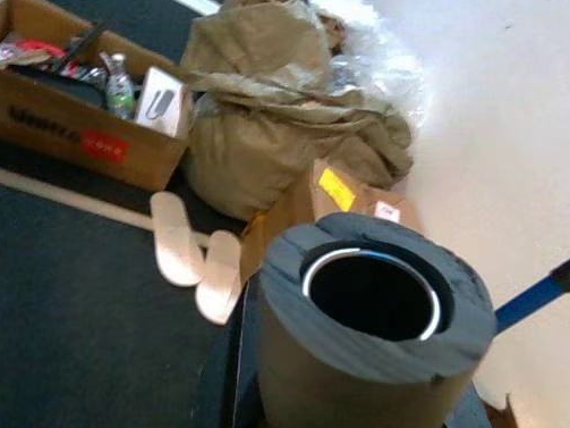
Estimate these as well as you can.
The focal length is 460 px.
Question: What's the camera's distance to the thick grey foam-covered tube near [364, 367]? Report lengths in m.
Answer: Looks like 0.068m.

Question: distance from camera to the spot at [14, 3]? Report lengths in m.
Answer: About 1.083m from the camera.

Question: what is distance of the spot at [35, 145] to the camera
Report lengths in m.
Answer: That's 1.016m.

